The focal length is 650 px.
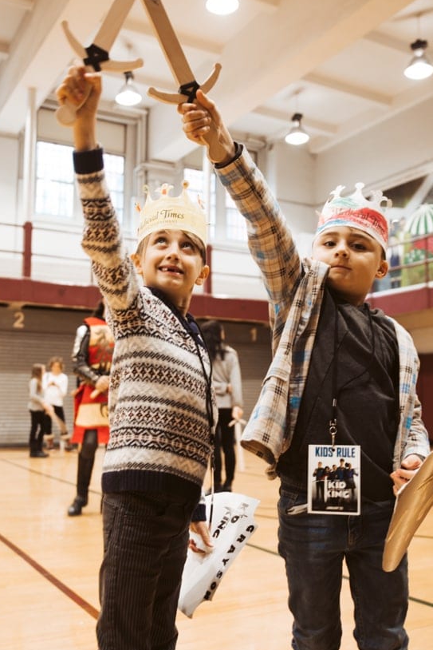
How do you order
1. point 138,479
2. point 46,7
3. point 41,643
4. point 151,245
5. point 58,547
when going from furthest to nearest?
point 46,7
point 58,547
point 41,643
point 151,245
point 138,479

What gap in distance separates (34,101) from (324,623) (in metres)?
13.4

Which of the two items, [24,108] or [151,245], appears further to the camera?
[24,108]

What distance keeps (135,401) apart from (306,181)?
677 inches

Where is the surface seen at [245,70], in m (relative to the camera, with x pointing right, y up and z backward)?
(0.53, 4.73, -12.46)

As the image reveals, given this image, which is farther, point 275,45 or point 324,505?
point 275,45

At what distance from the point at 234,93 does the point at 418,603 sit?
11242 millimetres

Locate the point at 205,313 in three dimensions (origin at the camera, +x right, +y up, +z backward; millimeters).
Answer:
(-235, 233, -13735)

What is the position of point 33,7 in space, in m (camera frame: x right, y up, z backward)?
(-3.31, 5.72, -12.09)

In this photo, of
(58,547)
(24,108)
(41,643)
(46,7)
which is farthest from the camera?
(24,108)

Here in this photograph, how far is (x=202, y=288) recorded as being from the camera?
48.5 ft

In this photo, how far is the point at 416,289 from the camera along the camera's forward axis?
42.9 feet

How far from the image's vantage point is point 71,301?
501 inches

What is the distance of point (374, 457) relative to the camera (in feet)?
5.24

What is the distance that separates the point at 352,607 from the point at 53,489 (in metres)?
4.62

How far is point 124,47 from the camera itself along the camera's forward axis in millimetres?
13318

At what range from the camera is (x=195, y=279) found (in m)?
1.81

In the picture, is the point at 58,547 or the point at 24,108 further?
the point at 24,108

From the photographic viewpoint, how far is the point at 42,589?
10.8ft

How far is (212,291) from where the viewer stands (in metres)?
15.1

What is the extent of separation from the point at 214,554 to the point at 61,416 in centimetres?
1011

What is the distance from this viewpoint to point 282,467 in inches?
64.7

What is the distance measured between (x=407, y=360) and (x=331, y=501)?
1.39 feet
